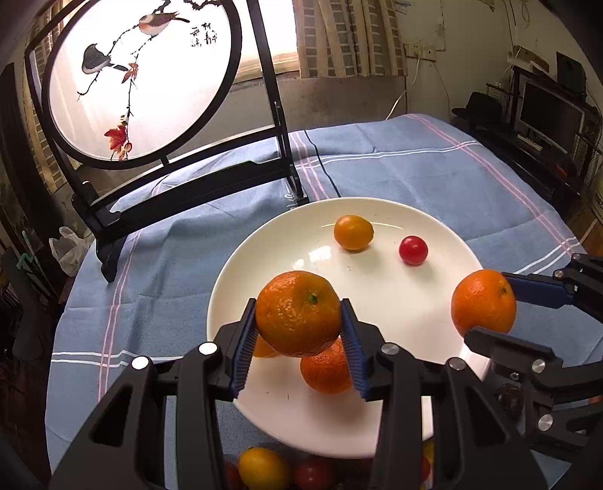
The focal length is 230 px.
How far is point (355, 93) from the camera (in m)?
0.842
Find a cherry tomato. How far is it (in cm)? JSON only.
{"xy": [413, 249], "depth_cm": 20.8}
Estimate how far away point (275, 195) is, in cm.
35.3
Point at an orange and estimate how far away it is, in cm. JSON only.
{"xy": [298, 315], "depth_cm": 9.5}
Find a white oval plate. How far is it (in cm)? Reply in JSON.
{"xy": [405, 300], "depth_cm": 19.8}
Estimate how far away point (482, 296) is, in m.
0.092
